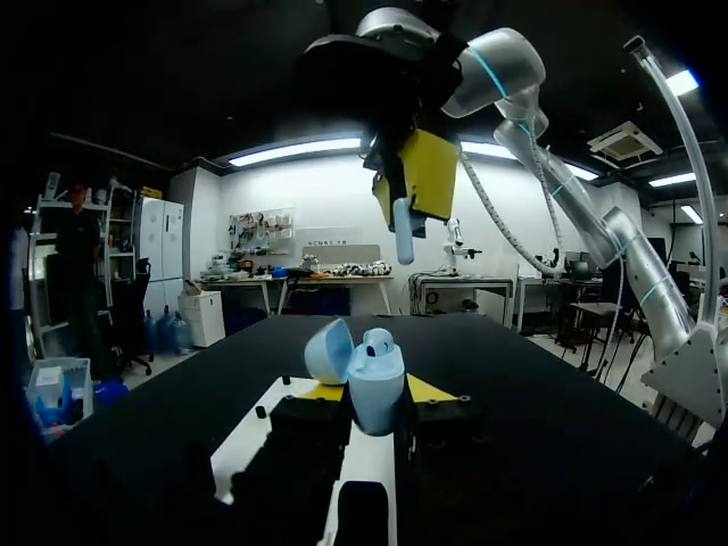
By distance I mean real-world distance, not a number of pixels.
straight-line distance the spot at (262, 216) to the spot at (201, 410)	3.5 metres
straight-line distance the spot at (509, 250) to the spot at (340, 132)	2.6 metres
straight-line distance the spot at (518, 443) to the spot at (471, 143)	3.2 metres
